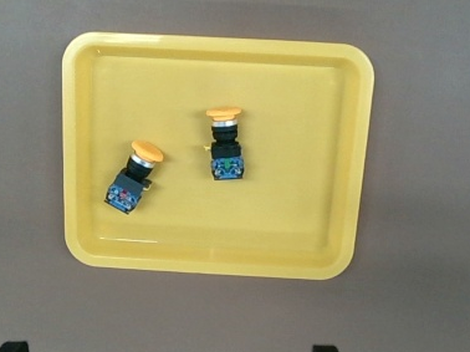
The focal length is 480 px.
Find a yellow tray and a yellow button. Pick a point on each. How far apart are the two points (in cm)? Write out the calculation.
Yellow tray: pixel (281, 222), depth ≈ 57.4 cm
Yellow button: pixel (146, 151), depth ≈ 53.2 cm
Difference in the image plane ≈ 17.6 cm
Depth difference = 57.4 − 53.2 = 4.2 cm
Straight-line distance = √(difference in the image plane² + depth difference²) = √(17.6² + 4.2²) = 18.1 cm
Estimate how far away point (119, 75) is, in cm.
54.3
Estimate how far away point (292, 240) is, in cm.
57.9
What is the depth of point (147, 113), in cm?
55.1
